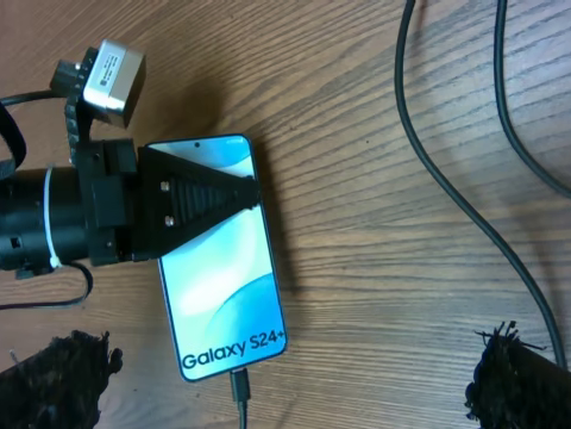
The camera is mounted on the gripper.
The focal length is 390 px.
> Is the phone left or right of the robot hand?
left
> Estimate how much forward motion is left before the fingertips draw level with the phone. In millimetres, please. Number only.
145
